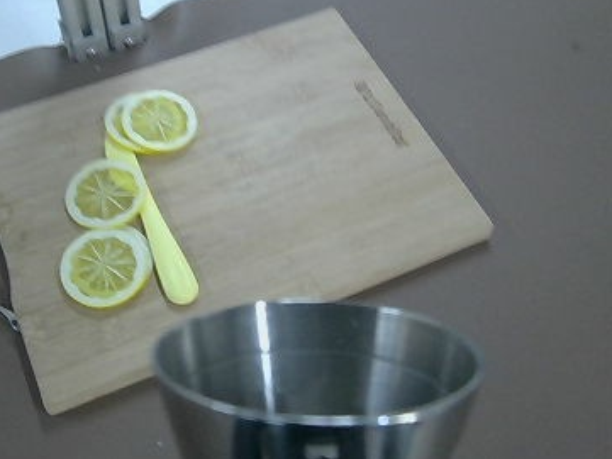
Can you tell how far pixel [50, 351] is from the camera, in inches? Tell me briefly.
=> 19.4 in, roughly.
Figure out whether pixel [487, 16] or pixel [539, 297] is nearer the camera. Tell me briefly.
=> Pixel [539, 297], by the look of it.
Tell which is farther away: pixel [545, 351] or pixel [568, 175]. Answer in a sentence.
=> I think pixel [568, 175].
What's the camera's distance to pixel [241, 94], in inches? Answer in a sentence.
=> It's 24.4 in away.
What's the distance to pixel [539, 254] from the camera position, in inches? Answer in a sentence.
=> I'd estimate 22.9 in.
